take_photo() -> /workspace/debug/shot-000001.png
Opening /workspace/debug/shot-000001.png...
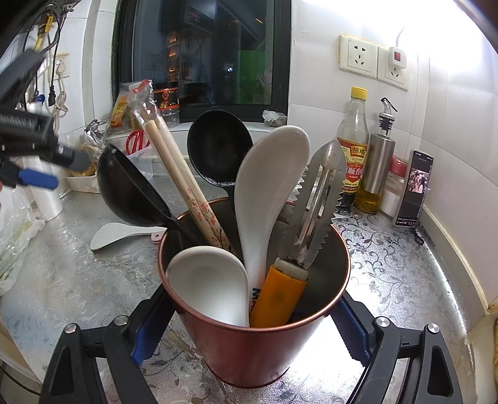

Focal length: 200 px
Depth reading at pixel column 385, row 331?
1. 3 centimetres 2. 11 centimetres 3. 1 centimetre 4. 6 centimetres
4
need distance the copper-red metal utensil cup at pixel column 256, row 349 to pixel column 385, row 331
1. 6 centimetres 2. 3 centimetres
1
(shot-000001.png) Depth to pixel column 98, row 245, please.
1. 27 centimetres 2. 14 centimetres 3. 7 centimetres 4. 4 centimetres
1
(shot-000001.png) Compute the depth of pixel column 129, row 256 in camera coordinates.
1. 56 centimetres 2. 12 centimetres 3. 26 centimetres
3
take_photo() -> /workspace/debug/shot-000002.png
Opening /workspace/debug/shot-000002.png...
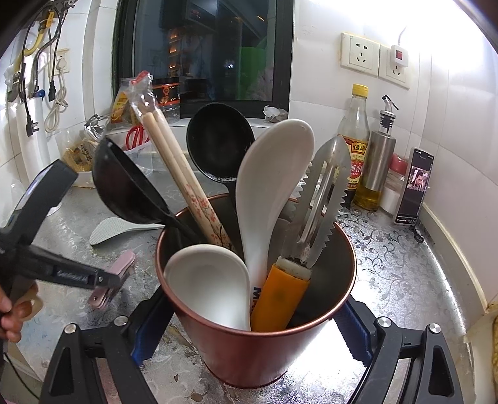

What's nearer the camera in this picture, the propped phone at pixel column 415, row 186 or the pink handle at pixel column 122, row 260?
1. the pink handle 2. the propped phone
1
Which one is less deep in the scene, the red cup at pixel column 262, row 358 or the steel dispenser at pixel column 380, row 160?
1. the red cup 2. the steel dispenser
1
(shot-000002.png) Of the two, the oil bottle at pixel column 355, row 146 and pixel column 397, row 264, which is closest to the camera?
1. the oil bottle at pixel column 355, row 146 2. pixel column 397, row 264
2
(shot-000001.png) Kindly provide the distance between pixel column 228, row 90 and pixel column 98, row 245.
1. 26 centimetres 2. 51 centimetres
2
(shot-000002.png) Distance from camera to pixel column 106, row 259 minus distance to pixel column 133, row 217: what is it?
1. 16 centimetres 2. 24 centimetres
1
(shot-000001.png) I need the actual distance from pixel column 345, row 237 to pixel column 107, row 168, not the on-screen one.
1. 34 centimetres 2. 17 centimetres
1
